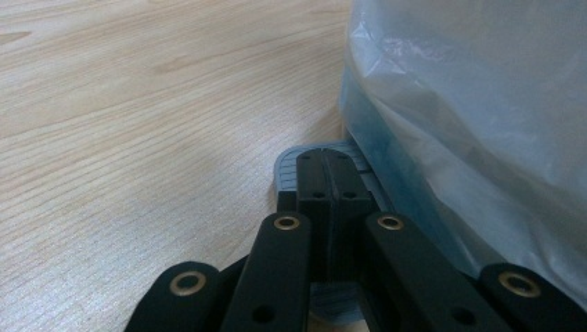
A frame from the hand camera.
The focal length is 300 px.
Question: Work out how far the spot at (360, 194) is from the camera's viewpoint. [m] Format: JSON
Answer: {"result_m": 0.082}

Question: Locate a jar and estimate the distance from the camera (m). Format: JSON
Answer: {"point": null, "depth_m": null}

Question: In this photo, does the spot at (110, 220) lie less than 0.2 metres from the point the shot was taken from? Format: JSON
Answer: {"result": true}

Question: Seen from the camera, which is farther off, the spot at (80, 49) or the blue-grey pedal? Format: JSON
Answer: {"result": "spot at (80, 49)"}

